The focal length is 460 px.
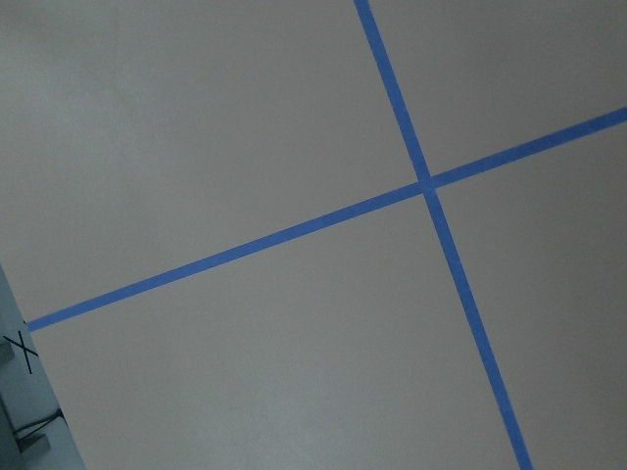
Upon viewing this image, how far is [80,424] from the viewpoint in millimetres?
433

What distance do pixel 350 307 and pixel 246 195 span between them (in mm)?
126

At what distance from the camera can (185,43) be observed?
36.7 centimetres

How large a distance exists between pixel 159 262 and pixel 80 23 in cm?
21.1

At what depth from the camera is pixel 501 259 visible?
1.145 ft

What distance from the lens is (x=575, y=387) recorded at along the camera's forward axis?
35.2 centimetres

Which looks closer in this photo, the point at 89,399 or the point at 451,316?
the point at 451,316

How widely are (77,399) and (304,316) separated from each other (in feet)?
0.778

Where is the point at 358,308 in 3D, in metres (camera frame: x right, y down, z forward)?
(0.036, 0.058, 0.373)

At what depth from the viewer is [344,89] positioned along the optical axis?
35.1 centimetres

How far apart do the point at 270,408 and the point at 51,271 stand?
235mm

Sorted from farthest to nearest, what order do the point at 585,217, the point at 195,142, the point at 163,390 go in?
the point at 163,390
the point at 195,142
the point at 585,217

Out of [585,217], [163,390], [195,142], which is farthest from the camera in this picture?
[163,390]

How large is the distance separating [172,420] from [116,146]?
250mm

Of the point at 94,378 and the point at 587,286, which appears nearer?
the point at 587,286

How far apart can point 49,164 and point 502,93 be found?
0.379m

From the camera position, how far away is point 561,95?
0.327 meters

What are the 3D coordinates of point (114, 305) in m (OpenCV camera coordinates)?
(-0.180, 0.061, 0.410)

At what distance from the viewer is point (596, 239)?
1.102ft

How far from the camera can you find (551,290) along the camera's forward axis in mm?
346

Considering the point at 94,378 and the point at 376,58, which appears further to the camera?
the point at 94,378

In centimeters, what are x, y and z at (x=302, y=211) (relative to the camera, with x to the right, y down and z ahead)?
(-0.9, -2.2, 36.9)

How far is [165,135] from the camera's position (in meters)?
0.380
